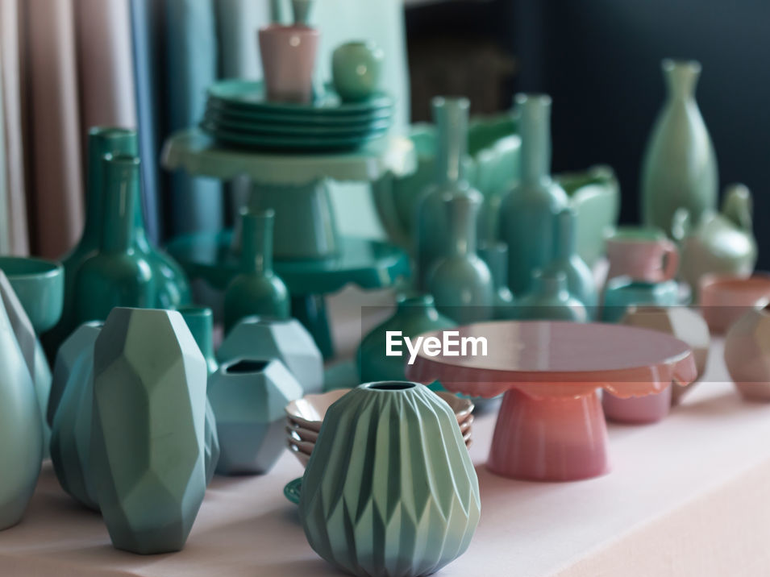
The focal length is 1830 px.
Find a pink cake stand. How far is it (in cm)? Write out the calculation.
Location: (557, 387)
Endpoints: (411, 379), (693, 368)
Span in pixels = sqrt((693 - 411)**2 + (379 - 368)**2) = 282 px
True span ~ 23.0 cm
Depth = focal length * true span / span in pixels = 1830 * 23.0 / 282 = 149.3 cm
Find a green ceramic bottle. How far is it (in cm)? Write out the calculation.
Location: (531, 196)
Endpoints: (522, 295), (538, 95)
Span in pixels = sqrt((538 - 522)**2 + (295 - 95)**2) = 201 px
True span ~ 21.8 cm
Depth = focal length * true span / span in pixels = 1830 * 21.8 / 201 = 198.5 cm
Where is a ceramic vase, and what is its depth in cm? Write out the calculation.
Location: (148, 429)
Endpoints: (147, 309), (148, 554)
Span in pixels = sqrt((148 - 147)**2 + (554 - 309)**2) = 245 px
True span ~ 17.0 cm
Depth = focal length * true span / span in pixels = 1830 * 17.0 / 245 = 127.0 cm
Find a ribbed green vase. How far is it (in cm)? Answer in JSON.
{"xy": [389, 483], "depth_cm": 123.7}
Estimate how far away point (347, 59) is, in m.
1.850
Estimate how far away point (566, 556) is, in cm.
131.9
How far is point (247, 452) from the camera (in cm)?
146.6
